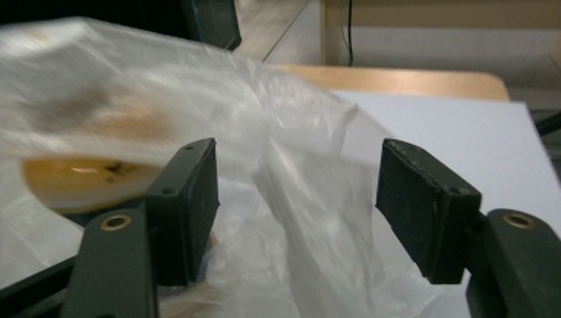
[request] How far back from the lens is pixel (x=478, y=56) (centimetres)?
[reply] approx. 178 cm
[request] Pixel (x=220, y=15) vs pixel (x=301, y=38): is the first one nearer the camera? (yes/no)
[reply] yes
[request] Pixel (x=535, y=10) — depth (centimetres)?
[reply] approx. 116 cm
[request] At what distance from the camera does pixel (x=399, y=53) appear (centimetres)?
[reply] approx. 192 cm
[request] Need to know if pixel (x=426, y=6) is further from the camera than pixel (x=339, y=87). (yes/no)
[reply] yes
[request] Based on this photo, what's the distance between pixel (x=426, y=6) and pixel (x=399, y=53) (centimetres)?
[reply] approx. 67 cm
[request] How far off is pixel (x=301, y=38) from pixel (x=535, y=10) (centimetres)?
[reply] approx. 136 cm
